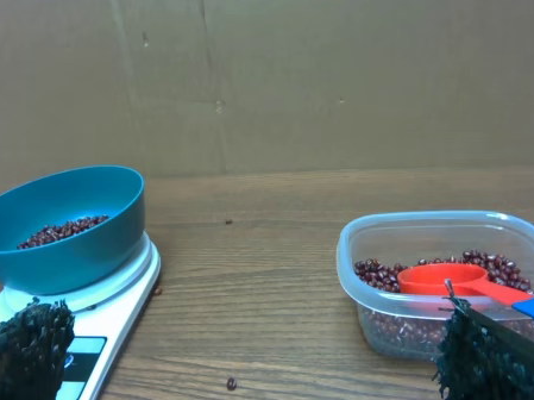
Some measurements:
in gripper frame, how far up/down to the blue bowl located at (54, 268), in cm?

12.3 centimeters down.

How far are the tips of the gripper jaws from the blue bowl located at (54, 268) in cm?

28.1 centimeters.

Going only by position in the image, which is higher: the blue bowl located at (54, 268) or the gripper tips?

The blue bowl located at (54, 268).

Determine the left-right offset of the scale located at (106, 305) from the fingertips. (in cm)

14.2 centimeters to the left.

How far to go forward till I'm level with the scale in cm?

19.9 centimeters.

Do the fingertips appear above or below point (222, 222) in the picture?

Below.

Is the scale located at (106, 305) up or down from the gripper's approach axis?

Down.

